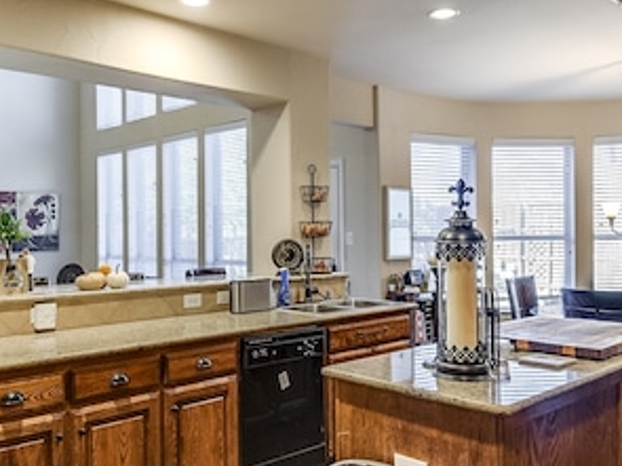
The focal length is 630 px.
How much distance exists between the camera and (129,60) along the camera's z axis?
3.70m

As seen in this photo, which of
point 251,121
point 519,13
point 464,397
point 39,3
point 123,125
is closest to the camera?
point 464,397

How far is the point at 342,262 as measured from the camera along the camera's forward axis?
6.59m

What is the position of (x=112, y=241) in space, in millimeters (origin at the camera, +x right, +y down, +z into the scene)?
(-2892, 123, 8989)

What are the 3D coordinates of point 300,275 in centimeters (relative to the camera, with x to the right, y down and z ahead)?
(-9, 31, 466)

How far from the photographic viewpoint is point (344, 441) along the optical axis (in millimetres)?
2307

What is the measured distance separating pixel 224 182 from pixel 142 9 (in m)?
3.24

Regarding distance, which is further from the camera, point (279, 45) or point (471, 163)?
point (471, 163)

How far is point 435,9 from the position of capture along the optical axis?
155 inches

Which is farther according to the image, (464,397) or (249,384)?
(249,384)

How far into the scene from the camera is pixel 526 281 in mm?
6010

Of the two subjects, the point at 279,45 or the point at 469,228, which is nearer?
the point at 469,228

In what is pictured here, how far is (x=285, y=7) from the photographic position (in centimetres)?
379

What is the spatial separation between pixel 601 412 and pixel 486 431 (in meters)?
0.72

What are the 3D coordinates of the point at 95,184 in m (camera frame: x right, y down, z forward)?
(-3.28, -0.74, 9.39)

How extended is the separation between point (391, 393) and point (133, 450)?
1315 mm

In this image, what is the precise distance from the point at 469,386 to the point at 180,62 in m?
2.83

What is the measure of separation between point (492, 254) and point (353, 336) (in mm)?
3449

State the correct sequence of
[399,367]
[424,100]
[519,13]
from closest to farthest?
[399,367]
[519,13]
[424,100]

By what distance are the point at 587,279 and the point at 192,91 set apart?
15.8 ft

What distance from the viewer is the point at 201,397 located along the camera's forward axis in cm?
308

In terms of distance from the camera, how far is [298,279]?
4.63 meters

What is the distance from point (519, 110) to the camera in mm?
7070
